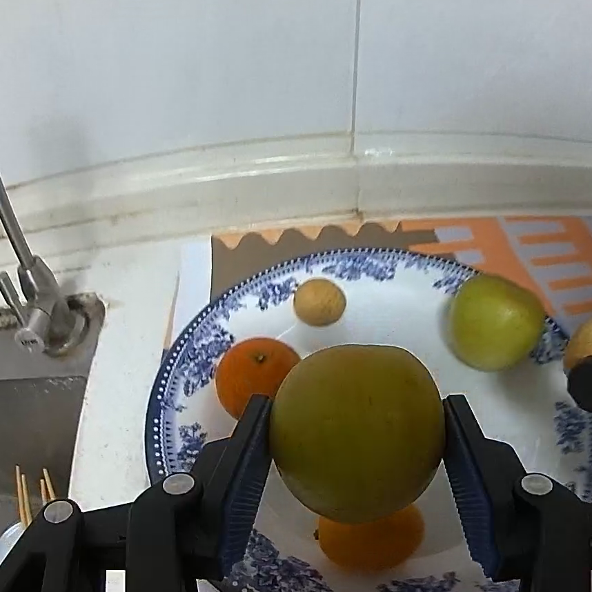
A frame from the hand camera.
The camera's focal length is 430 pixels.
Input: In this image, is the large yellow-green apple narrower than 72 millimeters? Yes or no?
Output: Yes
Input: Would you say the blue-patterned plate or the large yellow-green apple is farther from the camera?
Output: The blue-patterned plate
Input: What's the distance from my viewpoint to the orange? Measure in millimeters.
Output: 127 millimeters
